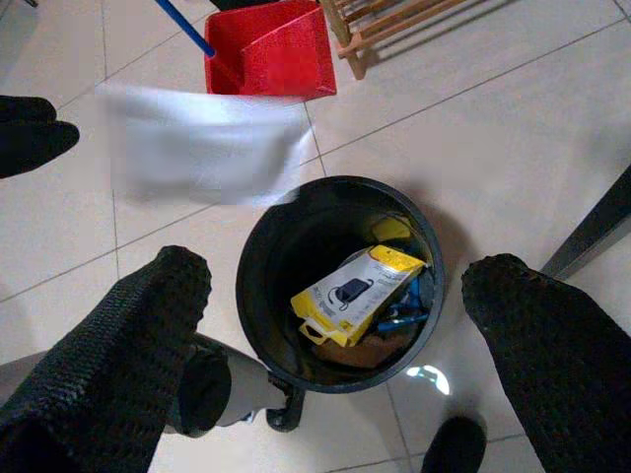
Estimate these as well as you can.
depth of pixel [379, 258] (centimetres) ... 65.4
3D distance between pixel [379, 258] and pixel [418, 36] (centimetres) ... 45.6
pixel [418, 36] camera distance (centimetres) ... 77.7
